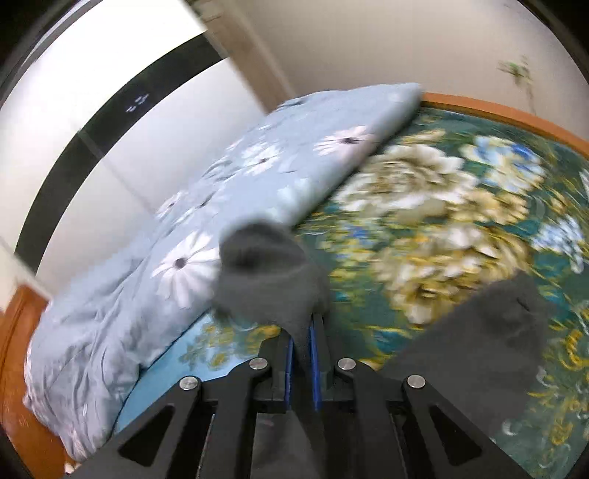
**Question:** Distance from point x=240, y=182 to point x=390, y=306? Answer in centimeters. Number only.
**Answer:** 40.1

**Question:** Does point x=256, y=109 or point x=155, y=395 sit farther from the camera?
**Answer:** point x=256, y=109

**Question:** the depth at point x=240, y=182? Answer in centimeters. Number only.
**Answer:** 47.5

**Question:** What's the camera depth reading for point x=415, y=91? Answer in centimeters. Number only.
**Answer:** 46.3

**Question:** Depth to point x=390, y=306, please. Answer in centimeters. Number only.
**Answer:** 25.5

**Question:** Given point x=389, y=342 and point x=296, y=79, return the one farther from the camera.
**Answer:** point x=296, y=79

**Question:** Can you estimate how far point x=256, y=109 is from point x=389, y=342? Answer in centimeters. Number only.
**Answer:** 171.2

